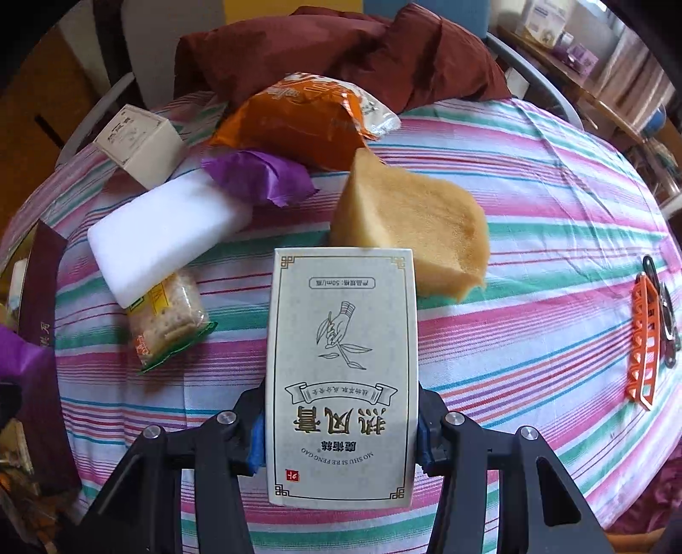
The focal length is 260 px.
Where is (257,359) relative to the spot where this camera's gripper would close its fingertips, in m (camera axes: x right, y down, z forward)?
(-0.063, 0.012, 0.056)

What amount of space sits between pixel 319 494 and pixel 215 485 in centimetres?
4.1

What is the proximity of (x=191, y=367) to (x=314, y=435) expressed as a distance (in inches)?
6.09

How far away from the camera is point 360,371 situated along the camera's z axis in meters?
0.085

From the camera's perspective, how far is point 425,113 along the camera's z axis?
28.1cm

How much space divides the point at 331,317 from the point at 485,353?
167mm

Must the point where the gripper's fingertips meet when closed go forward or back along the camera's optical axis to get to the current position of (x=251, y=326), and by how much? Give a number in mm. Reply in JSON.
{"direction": "forward", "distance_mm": 62}

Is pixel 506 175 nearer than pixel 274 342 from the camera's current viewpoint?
No

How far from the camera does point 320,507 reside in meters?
0.069

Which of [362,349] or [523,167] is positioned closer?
[362,349]

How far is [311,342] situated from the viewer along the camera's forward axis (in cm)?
8.8

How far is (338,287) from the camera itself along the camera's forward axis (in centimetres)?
9.4

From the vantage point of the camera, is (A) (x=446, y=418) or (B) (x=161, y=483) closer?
(B) (x=161, y=483)

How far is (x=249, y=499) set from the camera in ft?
0.499

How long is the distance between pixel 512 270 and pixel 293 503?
0.254 meters

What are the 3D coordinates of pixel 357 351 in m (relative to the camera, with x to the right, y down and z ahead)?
(0.006, 0.020, 0.087)

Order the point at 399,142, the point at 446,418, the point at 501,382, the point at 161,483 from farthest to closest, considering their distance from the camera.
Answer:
the point at 399,142 → the point at 501,382 → the point at 446,418 → the point at 161,483

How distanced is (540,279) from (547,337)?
60mm

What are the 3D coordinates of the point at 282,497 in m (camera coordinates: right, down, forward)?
(-0.021, 0.072, 0.070)

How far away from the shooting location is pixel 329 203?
21.8cm

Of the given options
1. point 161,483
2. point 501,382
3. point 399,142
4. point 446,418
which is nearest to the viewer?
point 161,483

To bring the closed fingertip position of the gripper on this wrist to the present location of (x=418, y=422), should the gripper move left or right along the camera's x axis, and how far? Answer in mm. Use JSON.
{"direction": "right", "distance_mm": 26}

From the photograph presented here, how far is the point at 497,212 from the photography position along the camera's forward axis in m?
0.234

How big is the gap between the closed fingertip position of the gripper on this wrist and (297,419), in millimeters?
52

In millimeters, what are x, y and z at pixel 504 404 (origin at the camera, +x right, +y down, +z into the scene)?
(143, 96, 180)

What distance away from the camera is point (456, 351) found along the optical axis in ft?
0.636

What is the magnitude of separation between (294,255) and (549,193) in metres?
0.357
